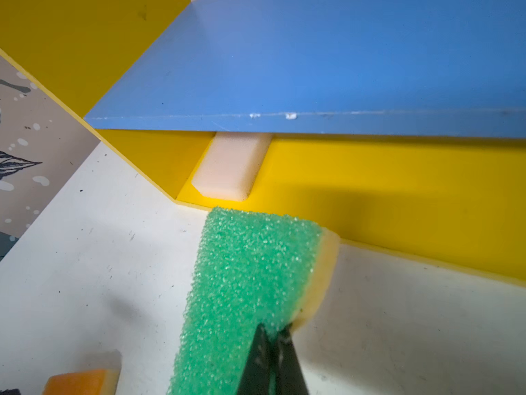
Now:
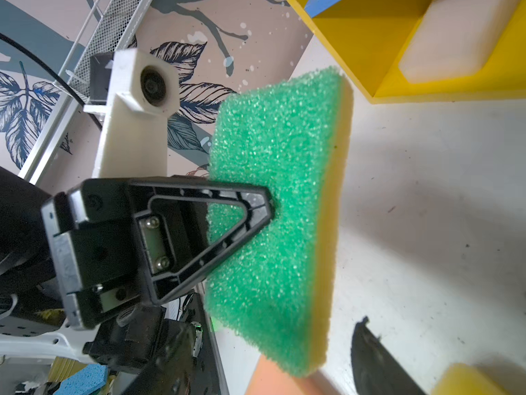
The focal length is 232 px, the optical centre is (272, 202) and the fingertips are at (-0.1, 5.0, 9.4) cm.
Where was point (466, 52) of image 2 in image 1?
[234, 186]
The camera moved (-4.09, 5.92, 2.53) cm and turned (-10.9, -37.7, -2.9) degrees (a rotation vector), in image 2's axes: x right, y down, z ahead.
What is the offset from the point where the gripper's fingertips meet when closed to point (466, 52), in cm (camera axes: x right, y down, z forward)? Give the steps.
Same point in image 1: (234, 186)
Lens distortion: small, but non-square pixels can throw off triangulation
Estimated depth ≈ 20.3 cm
Right of the camera ≈ 17.0 cm
Down from the camera ≈ -12.3 cm
Offset = (right, down, depth) - fingertips = (17.0, -12.3, 20.3) - (-0.1, 5.0, 9.4) = (17.1, -17.3, 10.9) cm
Between the fingers? no
